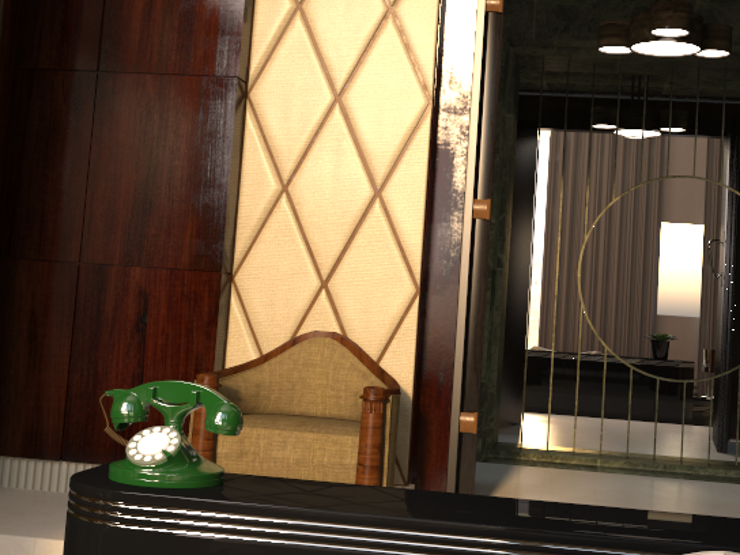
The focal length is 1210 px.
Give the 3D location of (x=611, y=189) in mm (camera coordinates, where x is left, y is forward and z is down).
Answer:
(-1115, 5519, -405)

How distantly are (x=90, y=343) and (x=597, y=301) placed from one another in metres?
2.57

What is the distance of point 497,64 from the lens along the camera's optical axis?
12.7ft

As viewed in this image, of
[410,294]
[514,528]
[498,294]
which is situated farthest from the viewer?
[498,294]

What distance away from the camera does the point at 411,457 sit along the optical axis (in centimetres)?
376

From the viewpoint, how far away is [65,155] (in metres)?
3.83

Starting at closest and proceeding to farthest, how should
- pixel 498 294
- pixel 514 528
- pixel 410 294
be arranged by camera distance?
1. pixel 514 528
2. pixel 410 294
3. pixel 498 294

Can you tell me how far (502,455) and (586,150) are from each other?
144 cm

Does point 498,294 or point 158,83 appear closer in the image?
point 158,83

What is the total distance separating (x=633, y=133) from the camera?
5.51 metres

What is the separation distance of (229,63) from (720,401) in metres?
2.88

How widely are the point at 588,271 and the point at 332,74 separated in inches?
84.9

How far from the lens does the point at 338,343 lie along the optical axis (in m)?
3.65

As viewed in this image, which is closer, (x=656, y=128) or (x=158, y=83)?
(x=158, y=83)

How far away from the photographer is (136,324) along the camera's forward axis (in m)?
3.77

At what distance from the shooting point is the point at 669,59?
5.32 m

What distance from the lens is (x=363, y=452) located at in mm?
3214

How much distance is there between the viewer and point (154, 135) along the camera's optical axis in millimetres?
3778

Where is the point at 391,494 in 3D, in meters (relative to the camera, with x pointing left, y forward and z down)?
(-0.03, 1.64, 0.29)

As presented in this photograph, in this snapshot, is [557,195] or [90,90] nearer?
[90,90]

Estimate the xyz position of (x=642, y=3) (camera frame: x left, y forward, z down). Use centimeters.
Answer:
(-118, 513, -119)

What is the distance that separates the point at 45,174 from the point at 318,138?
2.86 ft

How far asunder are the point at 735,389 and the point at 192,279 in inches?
109
